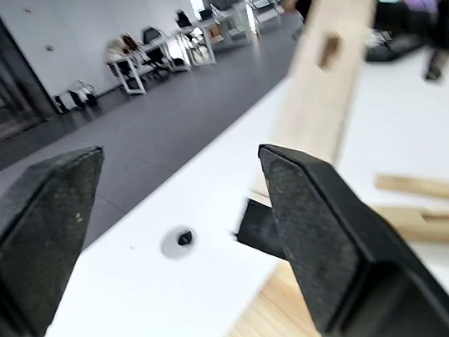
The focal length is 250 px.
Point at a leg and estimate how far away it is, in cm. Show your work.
Pixel: (325, 78)
Opposite edges: (298, 43), (363, 61)
Span in pixels = sqrt((363 - 298)**2 + (61 - 43)**2) = 67 px
Physical span ~ 4.0 cm
Depth = focal length * physical span / span in pixels = 250 * 4.0 / 67 = 14.9 cm
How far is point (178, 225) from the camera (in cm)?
40.5
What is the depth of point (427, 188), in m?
0.306
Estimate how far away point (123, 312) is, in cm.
30.7
